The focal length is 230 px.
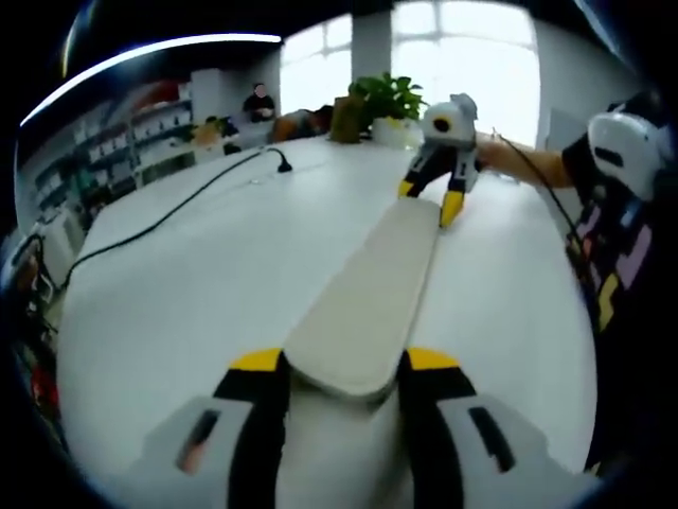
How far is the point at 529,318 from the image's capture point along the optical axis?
13.6 cm

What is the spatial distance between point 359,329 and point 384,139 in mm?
961

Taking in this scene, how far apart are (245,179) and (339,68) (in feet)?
10.52

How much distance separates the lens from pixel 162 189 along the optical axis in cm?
47.9

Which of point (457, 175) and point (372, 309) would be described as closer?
point (372, 309)

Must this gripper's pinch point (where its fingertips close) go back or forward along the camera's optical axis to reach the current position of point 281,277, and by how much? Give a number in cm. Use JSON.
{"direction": "forward", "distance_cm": 6.0}

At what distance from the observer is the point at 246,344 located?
0.419ft

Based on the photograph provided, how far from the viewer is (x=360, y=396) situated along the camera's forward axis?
80 millimetres

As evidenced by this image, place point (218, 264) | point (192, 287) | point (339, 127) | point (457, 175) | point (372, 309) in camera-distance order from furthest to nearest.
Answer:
point (339, 127)
point (457, 175)
point (218, 264)
point (192, 287)
point (372, 309)

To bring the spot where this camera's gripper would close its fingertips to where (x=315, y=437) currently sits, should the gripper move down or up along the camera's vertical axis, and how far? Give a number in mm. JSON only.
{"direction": "down", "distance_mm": 42}

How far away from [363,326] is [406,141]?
3.139 feet

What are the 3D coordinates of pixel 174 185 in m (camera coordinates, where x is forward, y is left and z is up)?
(0.502, 0.516, 0.203)

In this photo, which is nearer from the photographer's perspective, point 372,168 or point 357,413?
point 357,413

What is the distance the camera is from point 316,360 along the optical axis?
9.3 centimetres

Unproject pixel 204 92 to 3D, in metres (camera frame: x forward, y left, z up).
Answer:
(2.973, 2.876, 3.269)

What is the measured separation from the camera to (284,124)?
4.259 ft

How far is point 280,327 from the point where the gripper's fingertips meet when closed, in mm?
45

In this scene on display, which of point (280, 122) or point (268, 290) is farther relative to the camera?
point (280, 122)

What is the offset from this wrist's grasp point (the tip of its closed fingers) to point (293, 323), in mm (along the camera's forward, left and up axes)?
(21, 33, 1)

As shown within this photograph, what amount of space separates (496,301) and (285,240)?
0.715ft

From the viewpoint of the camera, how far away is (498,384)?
0.319ft

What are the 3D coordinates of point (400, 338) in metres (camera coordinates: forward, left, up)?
(0.105, -0.028, -0.044)

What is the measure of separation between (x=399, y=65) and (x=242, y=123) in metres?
2.30

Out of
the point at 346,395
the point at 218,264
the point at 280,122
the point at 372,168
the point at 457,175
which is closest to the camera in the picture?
the point at 346,395

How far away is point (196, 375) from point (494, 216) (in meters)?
0.42

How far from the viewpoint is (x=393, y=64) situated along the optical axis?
1.98 m

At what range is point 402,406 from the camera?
9.2 centimetres
